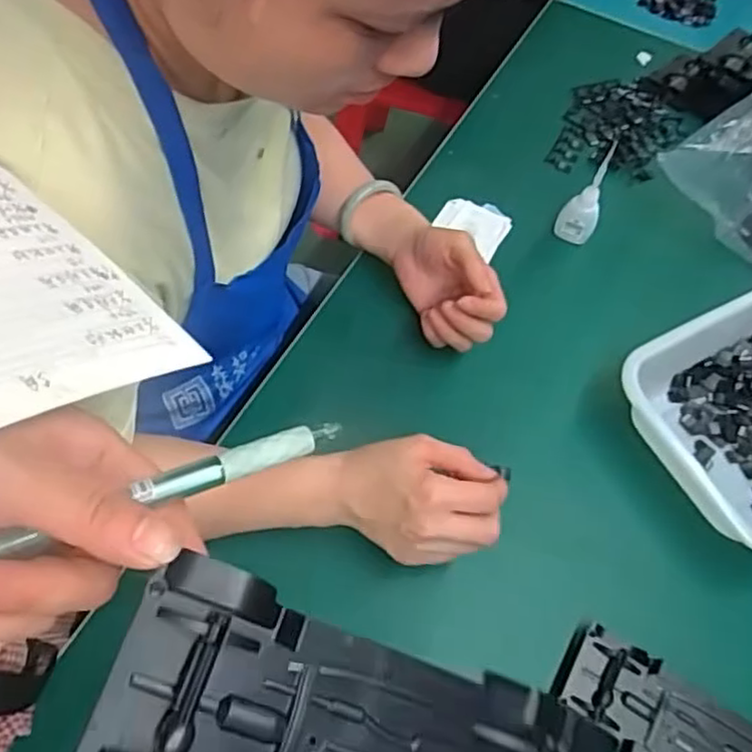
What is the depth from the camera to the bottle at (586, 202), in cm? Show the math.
Edge pixels: (618, 141), (555, 236)
Real span across the line of sight ≈ 10.9 cm
Span in the image = √((618 − 555)² + (236 − 141)²) = 114 px
Focal length ≈ 700 px
Distance from the camera = focal length × real span ÷ span in the image = 700 × 10.9 ÷ 114 = 66.9 cm
